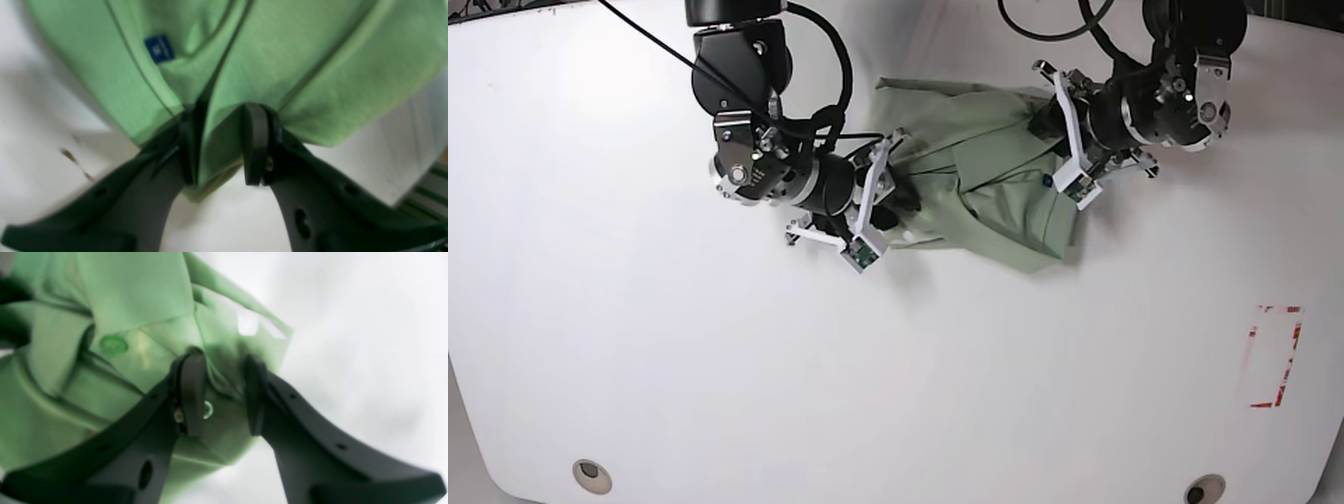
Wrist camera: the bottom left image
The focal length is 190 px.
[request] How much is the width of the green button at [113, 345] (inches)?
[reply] 0.5 inches
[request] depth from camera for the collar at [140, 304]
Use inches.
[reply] 4.5 inches
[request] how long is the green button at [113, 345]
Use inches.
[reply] 0.7 inches
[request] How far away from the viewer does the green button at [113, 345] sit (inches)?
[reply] 4.6 inches
